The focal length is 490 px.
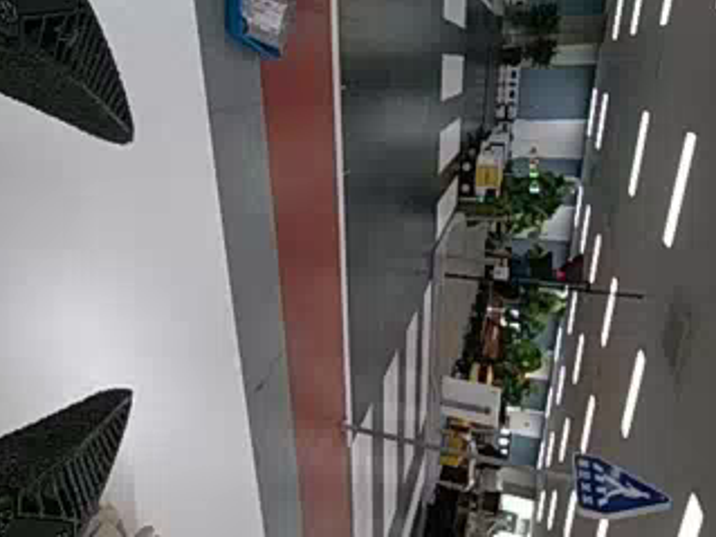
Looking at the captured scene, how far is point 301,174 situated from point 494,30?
11.113m

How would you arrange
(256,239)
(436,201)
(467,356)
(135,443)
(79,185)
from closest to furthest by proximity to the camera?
(79,185)
(135,443)
(256,239)
(436,201)
(467,356)

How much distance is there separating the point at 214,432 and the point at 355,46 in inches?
119.69

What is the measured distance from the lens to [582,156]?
569.71 inches

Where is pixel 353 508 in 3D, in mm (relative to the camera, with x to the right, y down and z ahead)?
(-45, 2017, 4081)

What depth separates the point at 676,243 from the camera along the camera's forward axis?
5598mm

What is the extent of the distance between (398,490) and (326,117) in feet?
15.623

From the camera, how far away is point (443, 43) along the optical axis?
608.6 centimetres

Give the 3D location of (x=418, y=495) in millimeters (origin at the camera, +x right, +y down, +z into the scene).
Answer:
(896, 3414, 7389)

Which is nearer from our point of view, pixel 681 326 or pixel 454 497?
pixel 681 326

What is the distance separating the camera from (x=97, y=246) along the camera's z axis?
30.7cm

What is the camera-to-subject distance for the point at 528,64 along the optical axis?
45.009ft

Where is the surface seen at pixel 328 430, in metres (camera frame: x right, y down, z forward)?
(-0.204, 1.097, 3.295)

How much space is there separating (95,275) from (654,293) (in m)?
7.101

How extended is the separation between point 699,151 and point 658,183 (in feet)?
4.657

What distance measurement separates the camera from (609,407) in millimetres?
7772

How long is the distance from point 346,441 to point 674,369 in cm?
367.5

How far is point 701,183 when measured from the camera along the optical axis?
502.5cm

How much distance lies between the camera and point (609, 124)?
34.997 ft

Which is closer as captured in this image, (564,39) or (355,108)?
(355,108)

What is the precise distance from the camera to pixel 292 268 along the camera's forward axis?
249.1cm

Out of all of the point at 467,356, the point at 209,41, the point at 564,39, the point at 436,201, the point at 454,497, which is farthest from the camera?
the point at 564,39
